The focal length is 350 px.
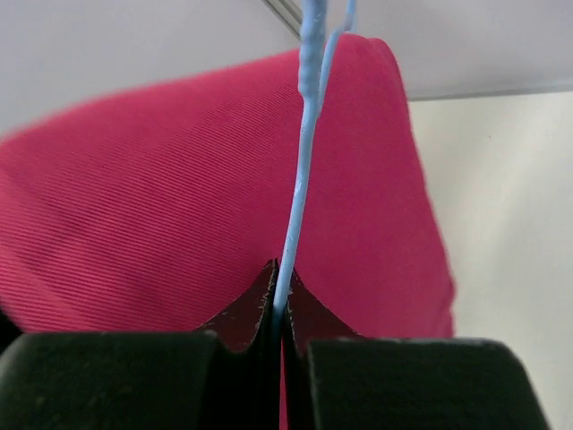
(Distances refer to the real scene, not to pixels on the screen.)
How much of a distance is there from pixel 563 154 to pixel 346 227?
1.606 feet

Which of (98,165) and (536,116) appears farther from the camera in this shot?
(536,116)

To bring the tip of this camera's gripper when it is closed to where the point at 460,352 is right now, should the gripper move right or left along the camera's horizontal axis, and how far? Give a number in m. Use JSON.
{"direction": "right", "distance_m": 0.020}

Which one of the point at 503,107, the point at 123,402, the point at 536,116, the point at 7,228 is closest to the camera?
the point at 123,402

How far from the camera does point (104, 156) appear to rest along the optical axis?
134 millimetres

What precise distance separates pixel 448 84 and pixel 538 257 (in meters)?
0.375

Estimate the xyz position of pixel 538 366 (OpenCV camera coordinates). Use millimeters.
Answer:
(298, 176, 410)

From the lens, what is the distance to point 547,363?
15.96 inches

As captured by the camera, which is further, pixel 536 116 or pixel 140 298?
pixel 536 116

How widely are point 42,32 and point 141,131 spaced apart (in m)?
0.525

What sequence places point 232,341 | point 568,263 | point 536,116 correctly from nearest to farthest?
point 232,341 → point 568,263 → point 536,116

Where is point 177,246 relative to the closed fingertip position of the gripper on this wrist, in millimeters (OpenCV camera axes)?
(-38, -9, -15)

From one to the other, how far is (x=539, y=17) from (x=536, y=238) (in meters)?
0.297

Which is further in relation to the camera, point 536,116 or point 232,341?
point 536,116

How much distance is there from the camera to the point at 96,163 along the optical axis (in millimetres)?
132

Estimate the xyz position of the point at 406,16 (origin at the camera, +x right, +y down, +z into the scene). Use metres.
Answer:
(0.199, -0.333, 0.575)

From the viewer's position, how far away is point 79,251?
0.118m

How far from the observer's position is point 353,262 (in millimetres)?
183

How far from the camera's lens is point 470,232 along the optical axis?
540 millimetres

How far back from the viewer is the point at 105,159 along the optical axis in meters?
0.133

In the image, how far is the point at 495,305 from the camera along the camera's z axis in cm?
47.1

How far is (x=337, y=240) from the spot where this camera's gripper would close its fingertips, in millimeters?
42

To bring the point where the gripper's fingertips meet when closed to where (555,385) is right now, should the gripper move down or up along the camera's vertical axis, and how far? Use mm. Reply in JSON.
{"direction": "down", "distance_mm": 169}

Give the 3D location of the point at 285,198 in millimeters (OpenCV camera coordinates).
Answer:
(-1, -9, 162)

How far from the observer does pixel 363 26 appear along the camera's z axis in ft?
2.113

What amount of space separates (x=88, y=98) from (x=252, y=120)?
518 millimetres

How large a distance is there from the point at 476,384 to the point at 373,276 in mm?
163
